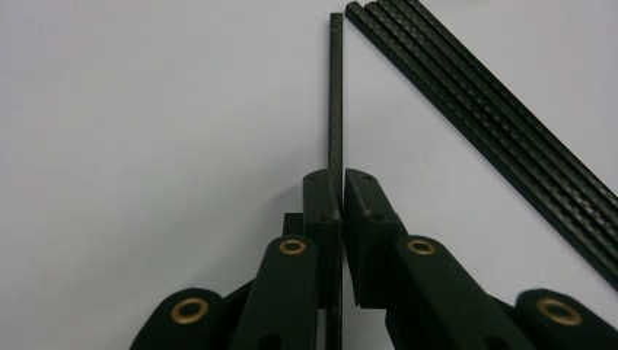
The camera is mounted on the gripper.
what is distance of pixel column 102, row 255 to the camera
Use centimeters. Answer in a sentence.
The camera sees pixel column 102, row 255 at a depth of 10.3cm.

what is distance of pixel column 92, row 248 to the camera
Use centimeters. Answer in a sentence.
The camera sees pixel column 92, row 248 at a depth of 10.4cm.

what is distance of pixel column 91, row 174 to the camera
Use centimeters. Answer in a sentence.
The camera sees pixel column 91, row 174 at a depth of 11.3cm.

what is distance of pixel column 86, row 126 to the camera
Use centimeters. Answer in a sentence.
The camera sees pixel column 86, row 126 at a depth of 12.0cm.

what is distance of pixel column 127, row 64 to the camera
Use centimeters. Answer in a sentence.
The camera sees pixel column 127, row 64 at a depth of 13.3cm.

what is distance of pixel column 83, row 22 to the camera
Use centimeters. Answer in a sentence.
The camera sees pixel column 83, row 22 at a depth of 14.0cm.

